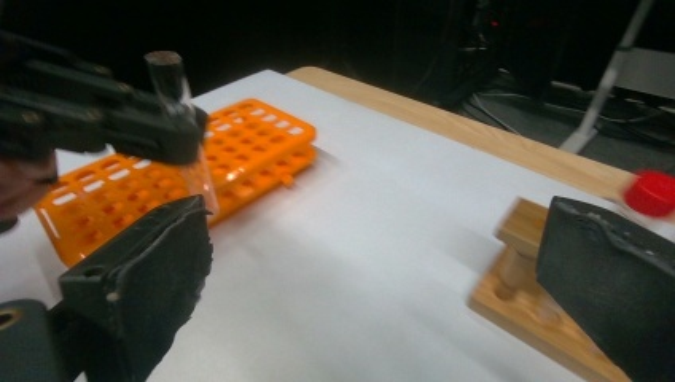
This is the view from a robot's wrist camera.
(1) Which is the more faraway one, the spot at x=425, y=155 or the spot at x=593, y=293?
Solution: spot at x=425, y=155
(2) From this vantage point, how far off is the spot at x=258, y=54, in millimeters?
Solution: 1341
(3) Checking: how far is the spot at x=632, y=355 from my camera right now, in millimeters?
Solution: 65
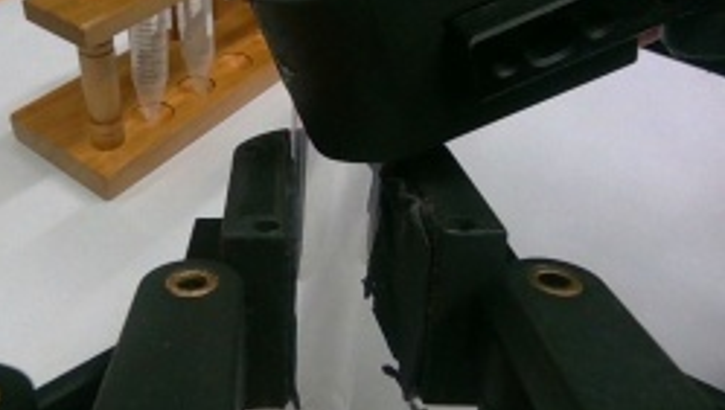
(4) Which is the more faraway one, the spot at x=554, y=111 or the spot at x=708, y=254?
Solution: spot at x=554, y=111
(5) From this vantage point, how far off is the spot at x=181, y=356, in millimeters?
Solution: 59
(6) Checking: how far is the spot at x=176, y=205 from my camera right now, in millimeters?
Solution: 270
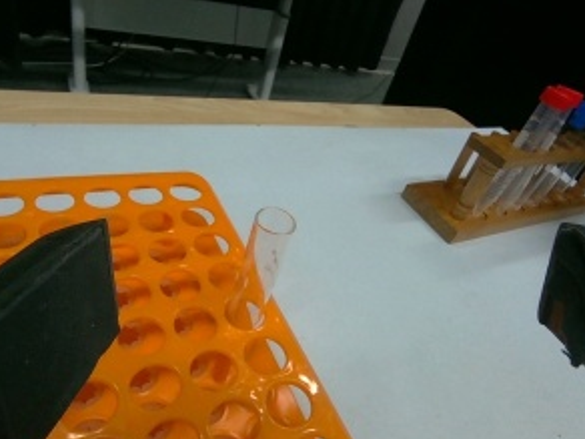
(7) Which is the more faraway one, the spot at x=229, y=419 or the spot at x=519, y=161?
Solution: spot at x=519, y=161
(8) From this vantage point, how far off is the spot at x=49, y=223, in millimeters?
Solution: 204
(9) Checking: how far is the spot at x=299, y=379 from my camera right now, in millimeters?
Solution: 174
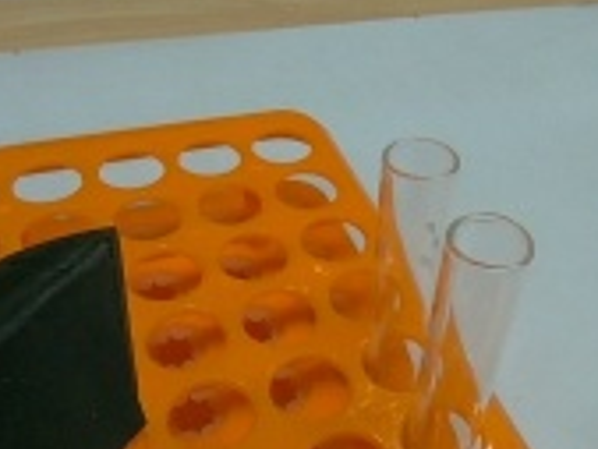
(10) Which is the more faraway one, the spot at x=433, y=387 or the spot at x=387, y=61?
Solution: spot at x=387, y=61
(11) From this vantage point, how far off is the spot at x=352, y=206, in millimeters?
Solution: 224
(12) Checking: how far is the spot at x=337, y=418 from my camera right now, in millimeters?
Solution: 169
